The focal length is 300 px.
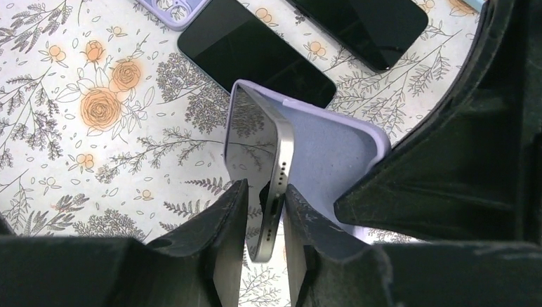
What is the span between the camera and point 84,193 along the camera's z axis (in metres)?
0.28

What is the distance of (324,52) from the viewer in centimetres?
28.4

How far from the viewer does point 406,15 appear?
277mm

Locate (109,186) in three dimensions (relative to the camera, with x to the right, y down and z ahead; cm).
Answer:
(-15.5, 3.1, 28.4)

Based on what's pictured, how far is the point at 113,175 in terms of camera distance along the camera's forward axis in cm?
28.4

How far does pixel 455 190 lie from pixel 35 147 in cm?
34.4

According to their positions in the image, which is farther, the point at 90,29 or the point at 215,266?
the point at 90,29

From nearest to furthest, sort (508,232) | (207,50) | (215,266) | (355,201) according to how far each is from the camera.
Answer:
(215,266) < (508,232) < (355,201) < (207,50)

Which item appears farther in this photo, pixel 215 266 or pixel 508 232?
pixel 508 232

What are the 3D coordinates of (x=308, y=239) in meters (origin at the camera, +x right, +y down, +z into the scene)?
(0.010, 0.022, 0.079)

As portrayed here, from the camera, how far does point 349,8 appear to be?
27.7 cm

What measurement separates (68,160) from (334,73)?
0.876 feet

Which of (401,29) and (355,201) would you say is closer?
(355,201)

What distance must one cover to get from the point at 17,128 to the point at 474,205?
368mm

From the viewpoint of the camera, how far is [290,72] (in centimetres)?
27.7

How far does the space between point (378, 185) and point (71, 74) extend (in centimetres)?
29.5

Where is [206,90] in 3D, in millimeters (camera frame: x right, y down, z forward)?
(-61, -59, 284)

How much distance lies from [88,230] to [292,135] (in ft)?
0.83

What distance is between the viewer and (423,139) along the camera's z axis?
0.13m

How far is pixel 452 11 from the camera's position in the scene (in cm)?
28.3

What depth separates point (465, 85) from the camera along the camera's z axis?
0.11m

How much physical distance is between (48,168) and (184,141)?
0.443 ft

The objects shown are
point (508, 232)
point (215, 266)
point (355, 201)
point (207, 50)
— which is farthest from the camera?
point (207, 50)
